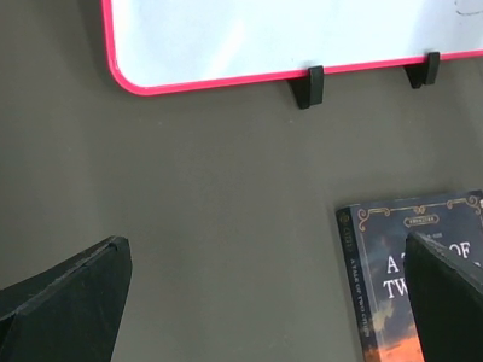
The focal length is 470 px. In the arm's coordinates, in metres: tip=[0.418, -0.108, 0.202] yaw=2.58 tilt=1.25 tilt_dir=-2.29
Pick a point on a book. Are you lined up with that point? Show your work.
Book: pixel (374, 228)
Spot straight below the gripper: (144, 302)
Error right in the image ≈ 0.173 m
Error up in the image ≈ 0.064 m
Image right, in the arm's axes = (cos(yaw), sin(yaw)) = (cos(2.58), sin(2.58)) = (-0.846, 0.533)
Image up, in the arm's axes = (-sin(yaw), cos(yaw)) = (-0.533, -0.846)
Move = error right × image right + error up × image up = 0.173 × (-0.846, 0.533) + 0.064 × (-0.533, -0.846) = (-0.180, 0.038) m
Goal = tip + move = (0.418, -0.108) + (-0.180, 0.038) = (0.238, -0.070) m
Length of the move = √((-0.180)² + 0.038²) = 0.184 m
Lined up (within 0.02 m)? 0.184 ≥ 0.02, so no
